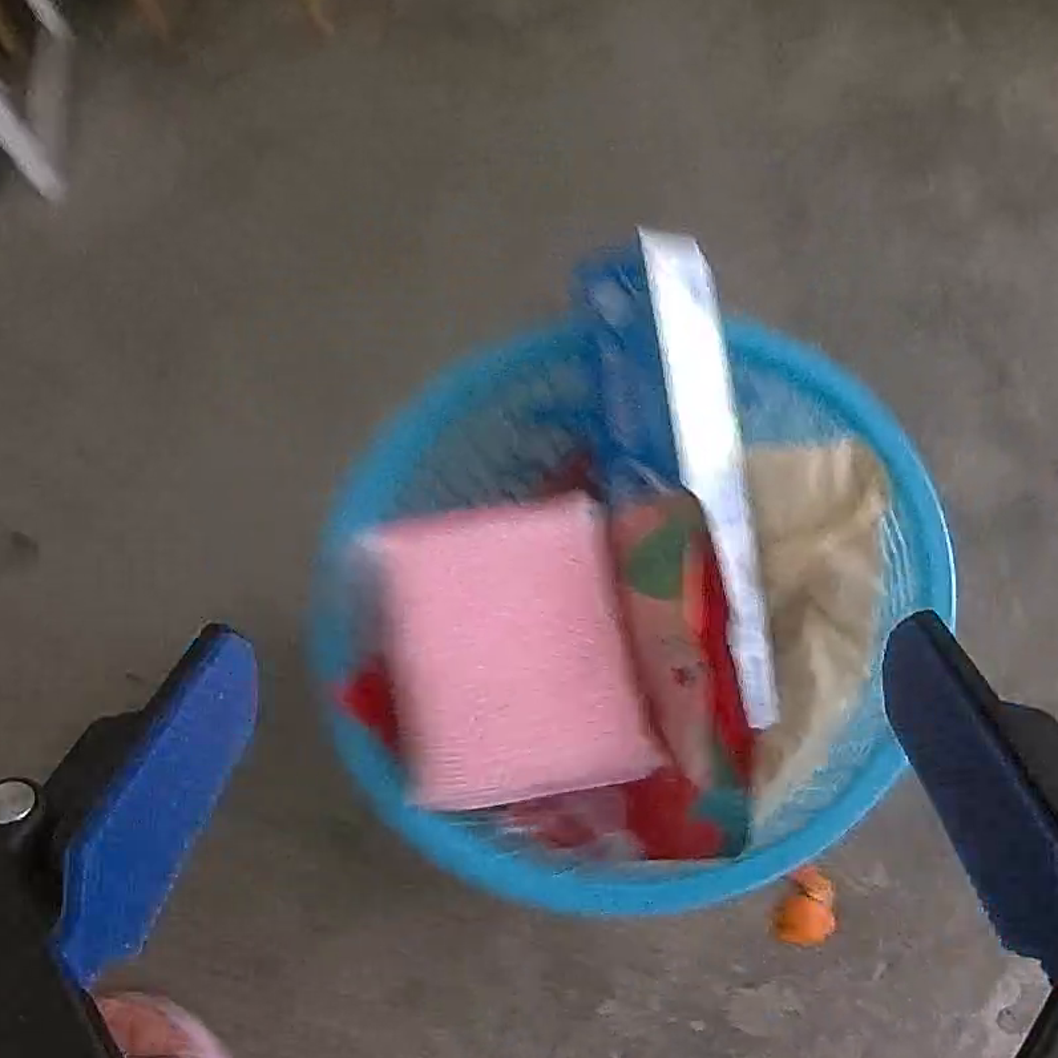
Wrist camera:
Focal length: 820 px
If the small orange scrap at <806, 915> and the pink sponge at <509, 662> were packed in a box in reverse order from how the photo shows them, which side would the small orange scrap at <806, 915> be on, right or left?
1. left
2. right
1
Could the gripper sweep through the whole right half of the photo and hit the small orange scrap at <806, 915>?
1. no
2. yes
2
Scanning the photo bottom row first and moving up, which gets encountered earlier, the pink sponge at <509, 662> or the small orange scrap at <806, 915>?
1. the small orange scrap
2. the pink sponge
1
